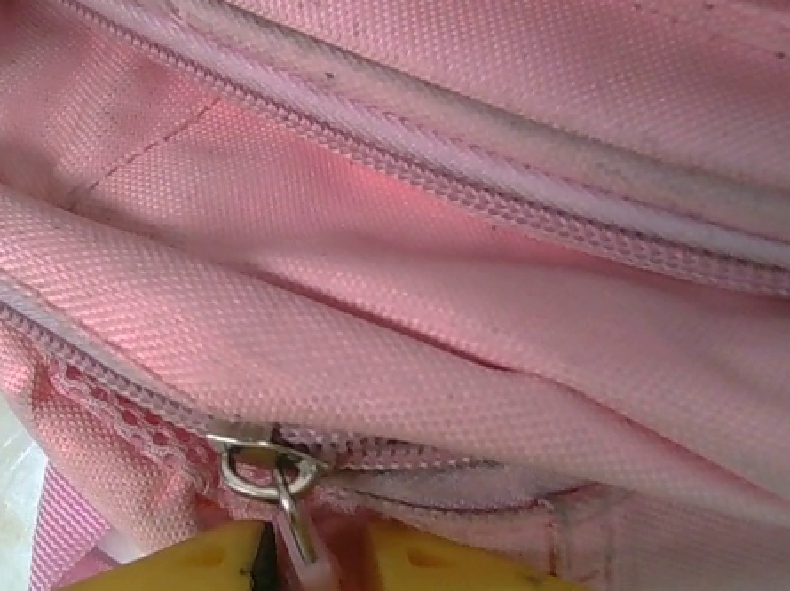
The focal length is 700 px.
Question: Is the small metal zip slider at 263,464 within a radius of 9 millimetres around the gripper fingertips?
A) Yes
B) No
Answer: B) No

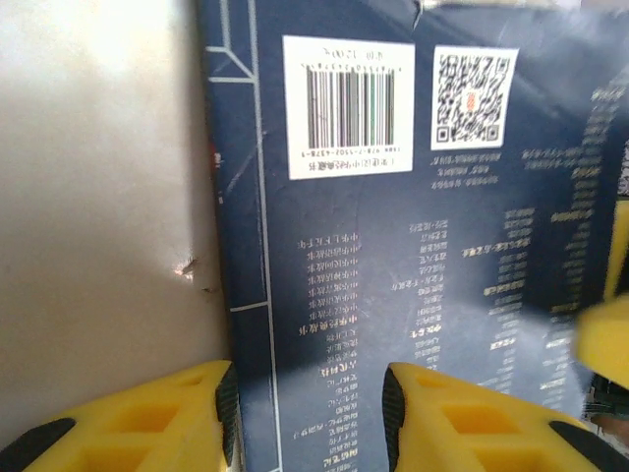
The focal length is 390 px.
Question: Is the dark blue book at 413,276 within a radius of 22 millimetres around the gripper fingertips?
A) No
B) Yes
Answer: A) No

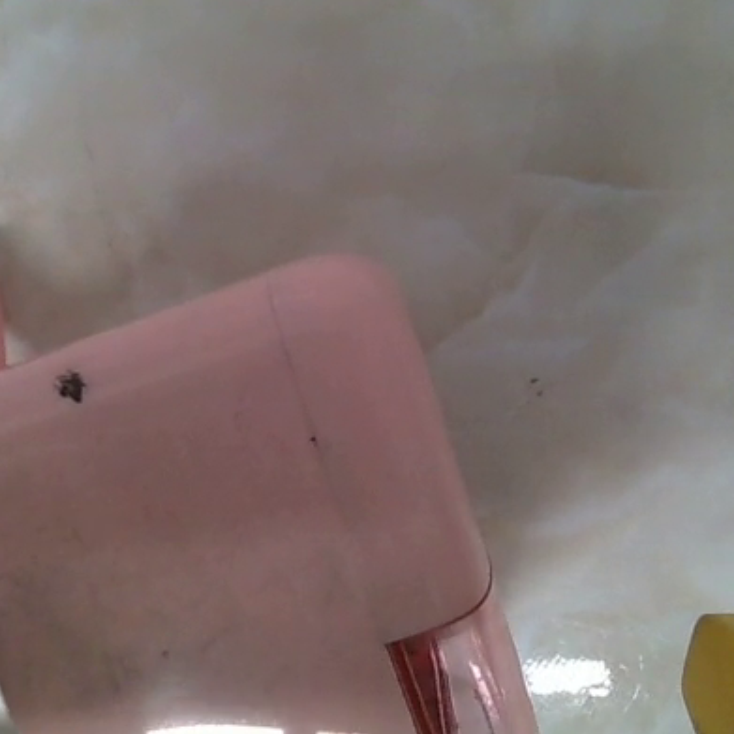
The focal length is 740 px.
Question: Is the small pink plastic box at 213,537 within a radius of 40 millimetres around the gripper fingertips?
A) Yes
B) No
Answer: A) Yes

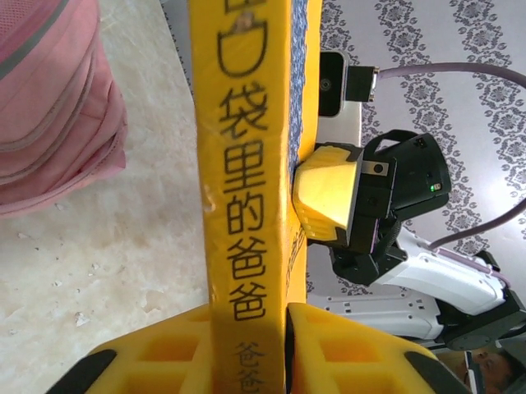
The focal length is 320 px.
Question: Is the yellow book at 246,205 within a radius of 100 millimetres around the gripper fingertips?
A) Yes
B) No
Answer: A) Yes

